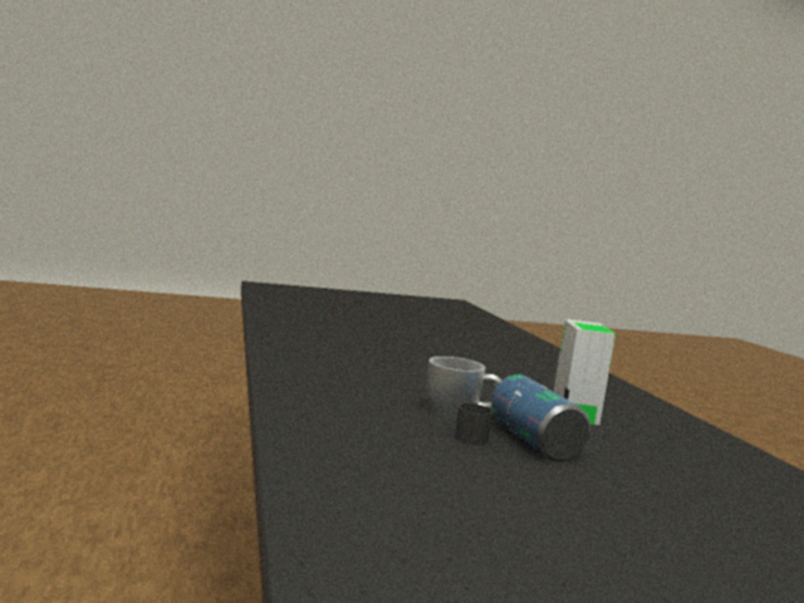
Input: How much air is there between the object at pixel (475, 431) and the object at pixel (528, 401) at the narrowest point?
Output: 0.024 meters
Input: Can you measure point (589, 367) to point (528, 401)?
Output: 0.159 meters
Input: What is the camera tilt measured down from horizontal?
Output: 8°
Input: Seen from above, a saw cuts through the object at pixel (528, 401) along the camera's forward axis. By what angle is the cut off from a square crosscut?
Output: 71°
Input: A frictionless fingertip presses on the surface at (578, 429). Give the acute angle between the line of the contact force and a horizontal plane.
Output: 0°
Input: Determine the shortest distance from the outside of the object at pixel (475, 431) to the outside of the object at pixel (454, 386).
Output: 0.038 meters
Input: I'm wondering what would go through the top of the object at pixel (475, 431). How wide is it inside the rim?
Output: 0.037 meters
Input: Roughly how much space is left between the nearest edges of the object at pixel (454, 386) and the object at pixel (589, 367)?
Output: 0.095 meters
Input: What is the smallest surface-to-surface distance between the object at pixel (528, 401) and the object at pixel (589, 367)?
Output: 0.057 meters
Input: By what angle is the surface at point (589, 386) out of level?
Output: 90°
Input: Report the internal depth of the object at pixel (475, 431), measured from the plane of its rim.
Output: 0.035 meters
